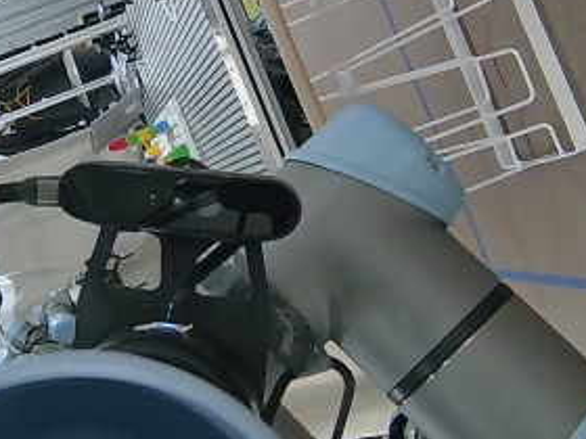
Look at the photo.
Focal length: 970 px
Q: Between the spot at pixel <243, 264> and the spot at pixel <369, 193>, what's closest to the camera?
A: It looks like the spot at pixel <243, 264> is nearer.
Q: which one is more distant the spot at pixel <526, 97> or the spot at pixel <557, 360>
A: The spot at pixel <526, 97> sits farther back.
Q: At what distance from the camera does the spot at pixel <425, 21> appear?
A: Approximately 859 millimeters.
Q: Which one is more in the foreground, the spot at pixel <134, 197> or the spot at pixel <566, 11>?
A: The spot at pixel <134, 197>, it seems.
